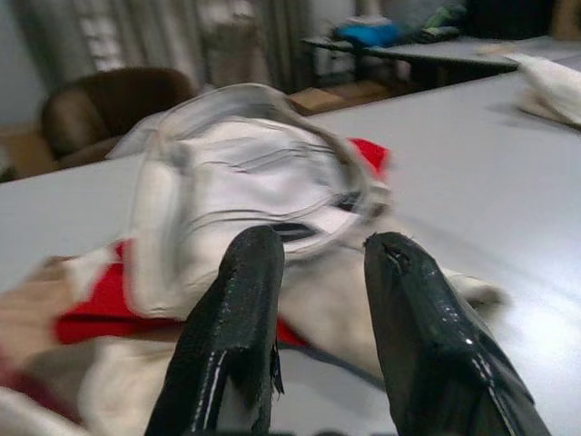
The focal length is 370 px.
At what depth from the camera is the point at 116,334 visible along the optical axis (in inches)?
8.97

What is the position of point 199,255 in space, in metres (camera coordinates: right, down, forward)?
(-0.044, 0.018, 0.174)

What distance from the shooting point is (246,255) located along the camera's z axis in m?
0.080

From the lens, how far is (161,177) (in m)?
0.252

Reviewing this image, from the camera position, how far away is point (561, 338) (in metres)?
0.231

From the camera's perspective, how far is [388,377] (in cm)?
7.8

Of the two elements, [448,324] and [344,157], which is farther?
[344,157]

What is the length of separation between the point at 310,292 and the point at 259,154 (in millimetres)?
110

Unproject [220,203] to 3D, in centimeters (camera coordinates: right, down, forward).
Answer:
(-4.0, -0.8, 20.3)

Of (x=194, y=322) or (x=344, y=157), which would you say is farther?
(x=344, y=157)

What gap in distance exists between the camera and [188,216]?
19.9cm

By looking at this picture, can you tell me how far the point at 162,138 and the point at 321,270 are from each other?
0.175m

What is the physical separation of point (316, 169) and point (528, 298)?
18.7cm

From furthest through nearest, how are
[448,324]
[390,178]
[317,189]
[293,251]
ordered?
[390,178] → [317,189] → [293,251] → [448,324]

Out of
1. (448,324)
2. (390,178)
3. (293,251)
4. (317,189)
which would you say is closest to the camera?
(448,324)

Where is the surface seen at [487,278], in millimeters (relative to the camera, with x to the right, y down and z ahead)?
(150, 47, 284)

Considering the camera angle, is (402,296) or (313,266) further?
(313,266)

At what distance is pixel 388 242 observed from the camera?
8.9cm

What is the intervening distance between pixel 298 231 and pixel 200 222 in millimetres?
72

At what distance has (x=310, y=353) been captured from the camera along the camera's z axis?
0.804 feet

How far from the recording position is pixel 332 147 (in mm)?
346

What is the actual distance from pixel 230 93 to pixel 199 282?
299mm

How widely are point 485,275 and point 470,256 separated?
0.025 m
